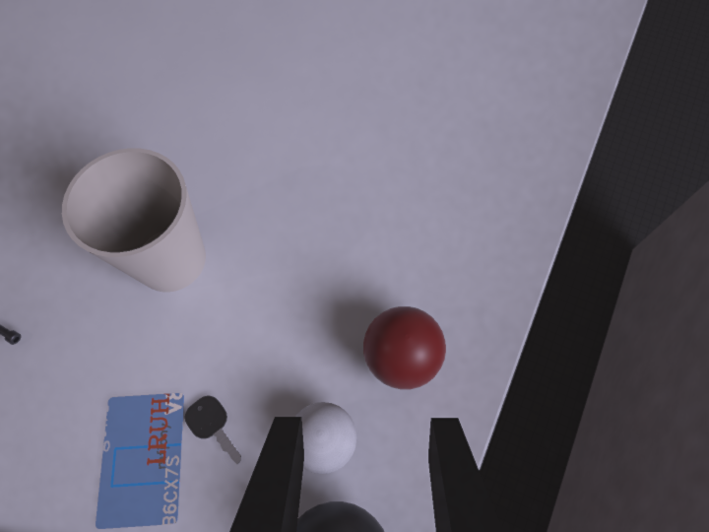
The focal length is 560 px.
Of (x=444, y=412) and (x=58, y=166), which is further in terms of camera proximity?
(x=58, y=166)

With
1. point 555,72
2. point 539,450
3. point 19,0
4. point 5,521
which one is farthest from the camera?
point 539,450

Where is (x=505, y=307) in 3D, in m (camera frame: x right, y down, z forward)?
(0.115, 0.032, 0.428)

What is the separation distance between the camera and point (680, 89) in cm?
152.7

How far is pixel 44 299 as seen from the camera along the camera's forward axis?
0.43 m

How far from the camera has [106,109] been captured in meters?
0.50

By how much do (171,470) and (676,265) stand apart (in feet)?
3.20

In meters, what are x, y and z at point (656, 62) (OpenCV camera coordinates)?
(0.836, -0.563, 1.562)

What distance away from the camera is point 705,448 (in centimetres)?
69.5

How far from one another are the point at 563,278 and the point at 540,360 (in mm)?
209

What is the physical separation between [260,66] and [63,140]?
184mm

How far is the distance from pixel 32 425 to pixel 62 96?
0.947 feet

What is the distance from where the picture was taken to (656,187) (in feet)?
4.63

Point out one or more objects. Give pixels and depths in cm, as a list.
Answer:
- key (211, 424): 39.4 cm
- ball (327, 437): 35.0 cm
- cup (135, 216): 42.2 cm
- card (141, 461): 38.7 cm

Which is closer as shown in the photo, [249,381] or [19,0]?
[249,381]

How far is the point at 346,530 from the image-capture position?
12.43 inches

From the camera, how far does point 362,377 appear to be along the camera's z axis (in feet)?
1.34

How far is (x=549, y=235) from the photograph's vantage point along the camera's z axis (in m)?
0.45
